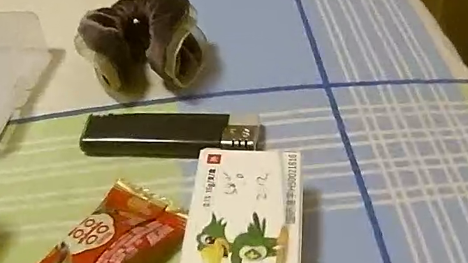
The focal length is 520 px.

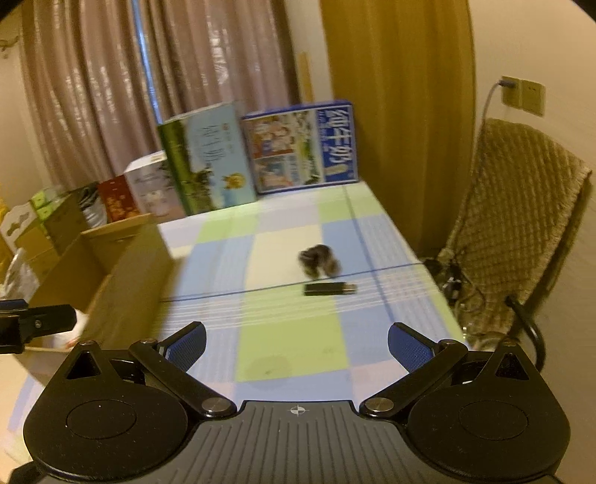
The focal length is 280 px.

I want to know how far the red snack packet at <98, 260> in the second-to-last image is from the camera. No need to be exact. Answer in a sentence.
I'd say 187 mm.
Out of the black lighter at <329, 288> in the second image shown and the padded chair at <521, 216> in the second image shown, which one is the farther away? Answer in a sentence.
That's the padded chair.
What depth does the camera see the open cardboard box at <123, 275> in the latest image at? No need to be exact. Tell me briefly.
368 mm, roughly.
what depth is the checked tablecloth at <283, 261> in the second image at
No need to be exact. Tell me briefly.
526 mm from the camera.
